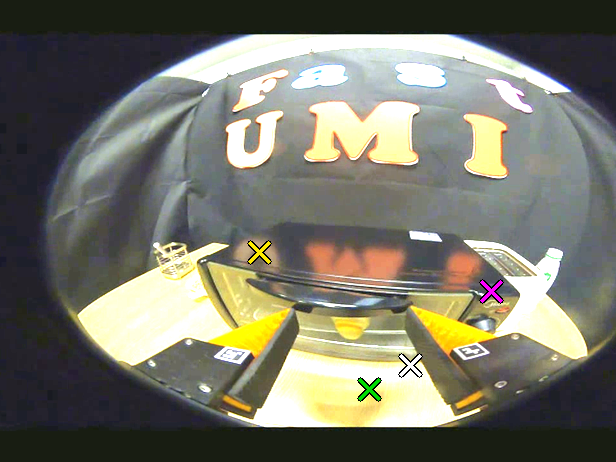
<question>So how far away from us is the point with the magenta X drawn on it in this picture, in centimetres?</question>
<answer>13.5 cm.</answer>
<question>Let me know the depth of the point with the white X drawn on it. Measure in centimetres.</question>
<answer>21.6 cm.</answer>
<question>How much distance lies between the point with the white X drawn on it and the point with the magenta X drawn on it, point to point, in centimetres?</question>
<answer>18.1 cm.</answer>
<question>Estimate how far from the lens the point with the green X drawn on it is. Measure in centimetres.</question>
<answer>19.5 cm.</answer>
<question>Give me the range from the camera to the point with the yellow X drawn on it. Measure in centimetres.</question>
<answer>26.3 cm.</answer>
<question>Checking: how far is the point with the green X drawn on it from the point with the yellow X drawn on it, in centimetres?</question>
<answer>25.9 cm.</answer>
